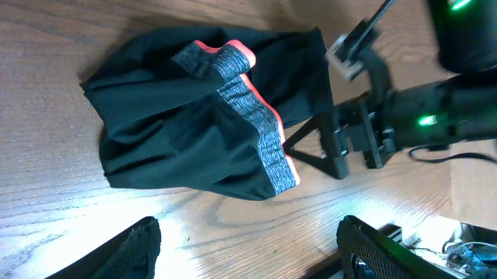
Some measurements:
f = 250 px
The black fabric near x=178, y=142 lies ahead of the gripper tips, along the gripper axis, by 16.3 centimetres.
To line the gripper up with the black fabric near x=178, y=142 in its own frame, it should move 7.4 centimetres to the left and 4.6 centimetres down.
